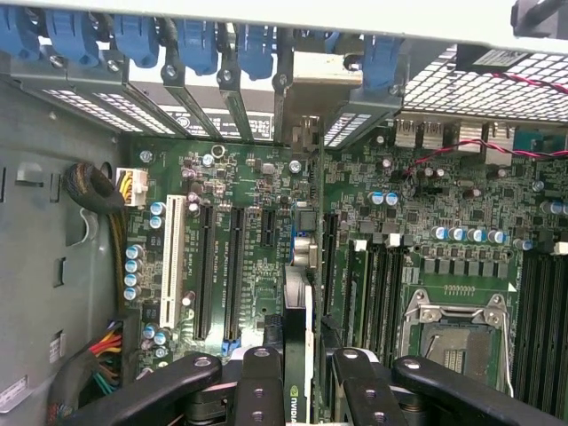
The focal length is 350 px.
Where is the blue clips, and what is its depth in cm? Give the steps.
Position in the image: (196, 45)
Opposite edges: (178, 49), (216, 45)
Size in pixels = √((216 − 178)² + (49 − 45)²) = 38 px
Real size ≈ 1.2 cm
Depth = focal length × real size / size in pixels = 350 × 1.2 / 38 = 11.1 cm
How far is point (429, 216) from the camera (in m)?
0.240
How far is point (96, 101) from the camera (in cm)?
15.0
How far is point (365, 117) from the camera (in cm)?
14.6
